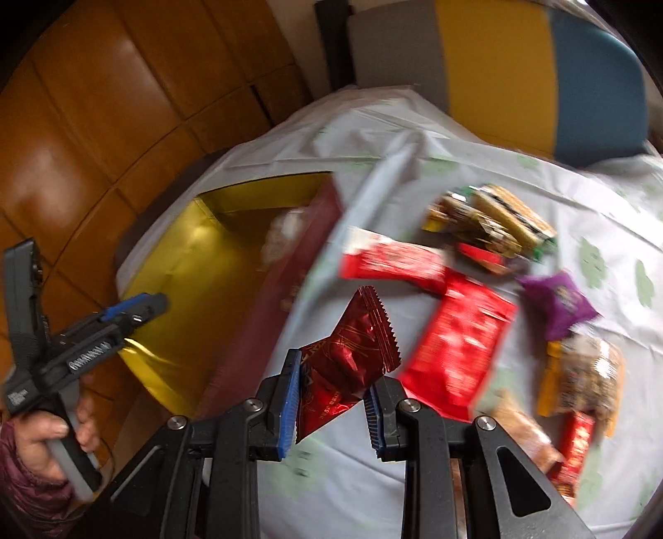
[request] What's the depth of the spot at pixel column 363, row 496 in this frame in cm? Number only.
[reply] 12.7
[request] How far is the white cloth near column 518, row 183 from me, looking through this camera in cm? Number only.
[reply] 23.0
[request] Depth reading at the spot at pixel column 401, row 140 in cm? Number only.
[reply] 35.0
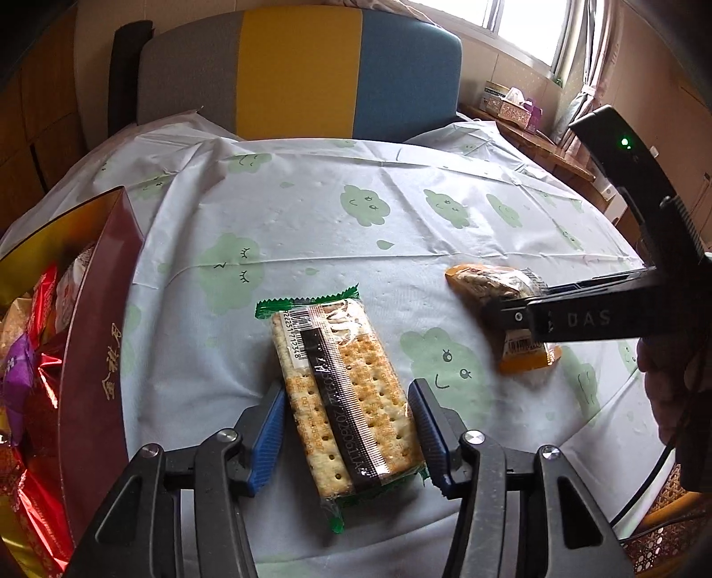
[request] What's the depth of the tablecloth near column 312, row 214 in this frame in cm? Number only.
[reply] 21.3
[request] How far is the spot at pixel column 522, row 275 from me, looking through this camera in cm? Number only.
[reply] 16.5
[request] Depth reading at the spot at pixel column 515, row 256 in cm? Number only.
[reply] 23.0
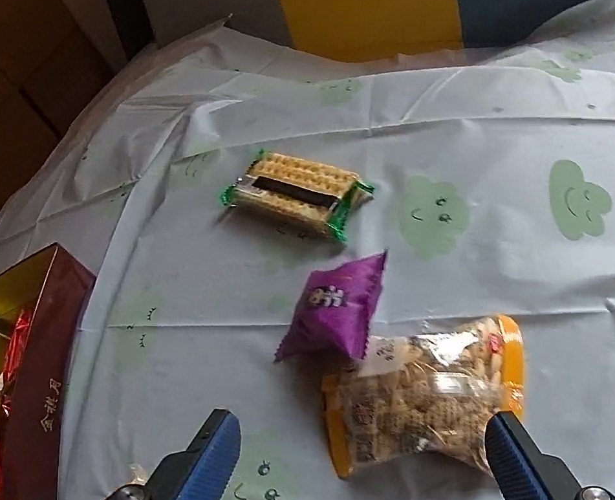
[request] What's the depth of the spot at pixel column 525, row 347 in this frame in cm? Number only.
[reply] 17.3
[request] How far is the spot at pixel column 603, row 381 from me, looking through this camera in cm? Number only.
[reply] 14.6
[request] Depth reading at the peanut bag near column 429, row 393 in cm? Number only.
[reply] 15.3
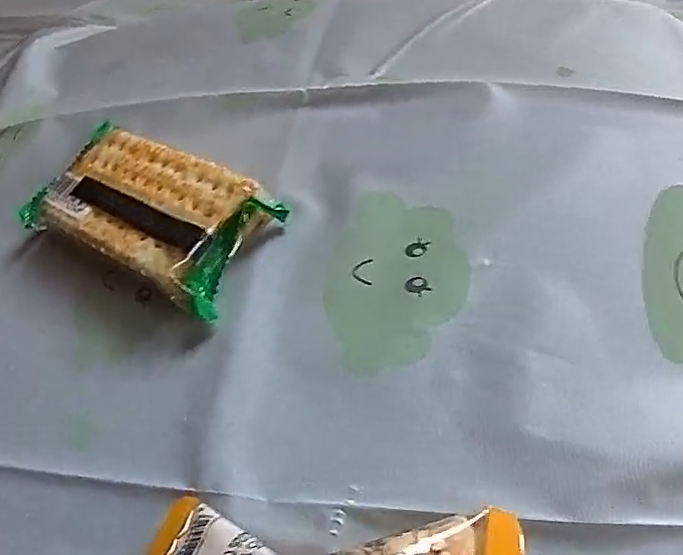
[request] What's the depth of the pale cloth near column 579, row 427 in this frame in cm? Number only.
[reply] 15.2
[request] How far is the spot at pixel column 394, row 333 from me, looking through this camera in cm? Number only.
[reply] 17.9
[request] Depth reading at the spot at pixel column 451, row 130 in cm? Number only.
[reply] 22.5
